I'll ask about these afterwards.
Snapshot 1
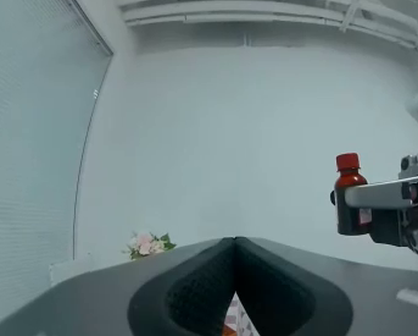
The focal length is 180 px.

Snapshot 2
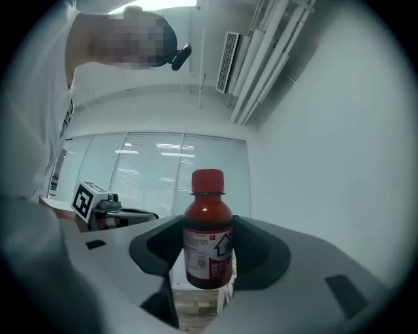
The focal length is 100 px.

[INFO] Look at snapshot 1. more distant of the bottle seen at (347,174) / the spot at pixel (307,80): the spot at pixel (307,80)
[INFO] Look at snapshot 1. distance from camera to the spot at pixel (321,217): 41.3 inches
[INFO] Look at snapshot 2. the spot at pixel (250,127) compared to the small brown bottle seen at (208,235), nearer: the small brown bottle seen at (208,235)
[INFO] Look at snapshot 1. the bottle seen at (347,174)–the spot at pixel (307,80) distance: 55.4 inches
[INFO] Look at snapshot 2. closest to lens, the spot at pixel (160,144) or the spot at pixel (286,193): the spot at pixel (286,193)
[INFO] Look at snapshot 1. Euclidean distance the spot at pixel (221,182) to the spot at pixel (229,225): 10.9 inches
